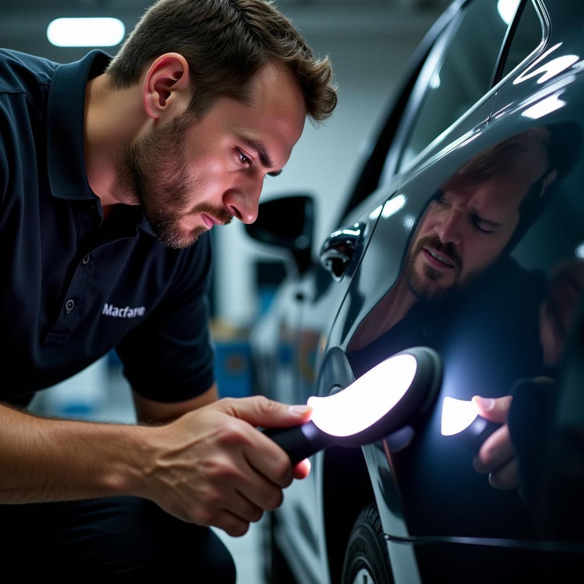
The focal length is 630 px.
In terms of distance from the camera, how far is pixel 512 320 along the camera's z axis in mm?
550

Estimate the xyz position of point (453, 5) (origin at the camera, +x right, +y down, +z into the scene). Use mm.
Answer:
(358, -635, 1404)

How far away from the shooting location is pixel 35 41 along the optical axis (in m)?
7.43

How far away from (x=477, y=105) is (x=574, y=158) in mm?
306

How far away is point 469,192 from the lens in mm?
659

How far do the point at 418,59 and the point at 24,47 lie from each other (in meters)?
7.15

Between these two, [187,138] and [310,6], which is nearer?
[187,138]

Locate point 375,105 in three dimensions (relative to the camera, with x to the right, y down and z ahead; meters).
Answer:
(1.03, -2.31, 7.81)

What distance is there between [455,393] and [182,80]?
84 cm

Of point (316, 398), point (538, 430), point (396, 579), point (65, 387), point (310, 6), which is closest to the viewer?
point (538, 430)

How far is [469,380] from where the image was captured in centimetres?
58

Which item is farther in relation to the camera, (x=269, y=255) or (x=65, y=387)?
(x=269, y=255)

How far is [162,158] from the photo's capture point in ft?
3.97

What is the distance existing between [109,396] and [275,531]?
196 inches

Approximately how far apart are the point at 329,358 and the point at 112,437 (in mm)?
316

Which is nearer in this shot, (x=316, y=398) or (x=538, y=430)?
(x=538, y=430)

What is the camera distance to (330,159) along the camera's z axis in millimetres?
7762

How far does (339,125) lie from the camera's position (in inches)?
304

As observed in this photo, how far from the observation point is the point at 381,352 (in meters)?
0.71

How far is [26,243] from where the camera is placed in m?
1.14

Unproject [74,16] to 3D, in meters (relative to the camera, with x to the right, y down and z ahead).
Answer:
(-2.33, -2.96, 6.79)

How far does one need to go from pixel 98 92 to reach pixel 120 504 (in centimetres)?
87

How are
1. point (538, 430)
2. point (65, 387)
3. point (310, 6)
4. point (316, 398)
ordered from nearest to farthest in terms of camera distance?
point (538, 430) < point (316, 398) < point (65, 387) < point (310, 6)
